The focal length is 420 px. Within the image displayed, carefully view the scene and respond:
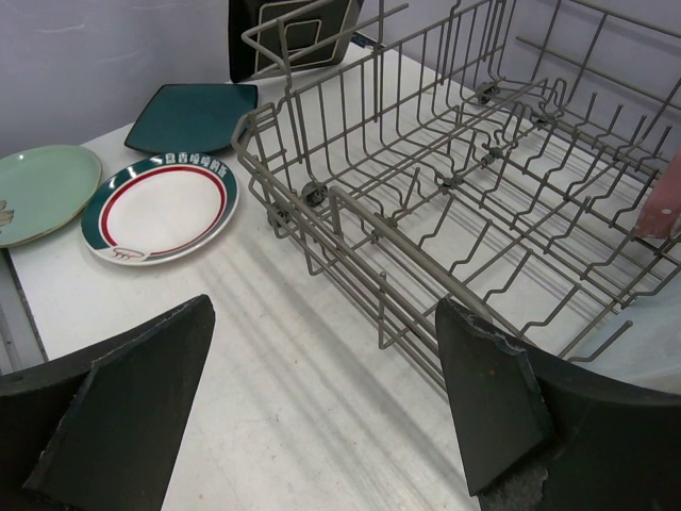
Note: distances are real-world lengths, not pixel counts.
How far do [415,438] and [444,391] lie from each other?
5.2 centimetres

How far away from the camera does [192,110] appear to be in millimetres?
659

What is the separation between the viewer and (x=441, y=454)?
359 millimetres

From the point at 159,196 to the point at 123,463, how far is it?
53.1 centimetres

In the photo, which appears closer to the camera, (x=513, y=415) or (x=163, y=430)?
(x=513, y=415)

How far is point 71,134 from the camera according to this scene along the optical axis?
66.9 centimetres

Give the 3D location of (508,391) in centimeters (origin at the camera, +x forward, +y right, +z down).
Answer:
(8.9, 3.6, 2.8)

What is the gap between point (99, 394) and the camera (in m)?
0.079

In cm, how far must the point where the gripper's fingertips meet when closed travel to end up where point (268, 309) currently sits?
31.7

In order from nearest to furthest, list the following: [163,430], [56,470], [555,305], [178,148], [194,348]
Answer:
[56,470] → [163,430] → [194,348] → [555,305] → [178,148]

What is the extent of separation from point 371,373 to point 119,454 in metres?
0.336

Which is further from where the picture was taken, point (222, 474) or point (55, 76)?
point (55, 76)

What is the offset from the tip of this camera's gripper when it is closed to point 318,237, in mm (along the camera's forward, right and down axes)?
(184, -11, -35)

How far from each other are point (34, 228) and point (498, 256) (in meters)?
0.579

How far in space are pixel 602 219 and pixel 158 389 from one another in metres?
0.497

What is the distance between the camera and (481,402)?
104mm

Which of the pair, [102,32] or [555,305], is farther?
[102,32]

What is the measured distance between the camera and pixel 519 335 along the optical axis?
0.410m

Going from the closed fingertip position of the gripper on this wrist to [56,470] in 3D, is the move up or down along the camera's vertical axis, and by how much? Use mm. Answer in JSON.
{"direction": "down", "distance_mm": 18}

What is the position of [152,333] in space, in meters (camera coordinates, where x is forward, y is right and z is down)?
(0.104, -0.047, 0.018)

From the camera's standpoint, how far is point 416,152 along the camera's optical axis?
578mm

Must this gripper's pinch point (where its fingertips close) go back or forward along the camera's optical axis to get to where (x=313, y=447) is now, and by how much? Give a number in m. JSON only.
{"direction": "forward", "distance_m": 0.219}

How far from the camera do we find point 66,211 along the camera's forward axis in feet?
1.814

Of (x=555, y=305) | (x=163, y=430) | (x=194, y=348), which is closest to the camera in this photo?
(x=163, y=430)

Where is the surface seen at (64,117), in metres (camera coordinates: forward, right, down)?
(0.648, -0.435, -0.226)

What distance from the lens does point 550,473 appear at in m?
0.071

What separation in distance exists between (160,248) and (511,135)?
493 millimetres
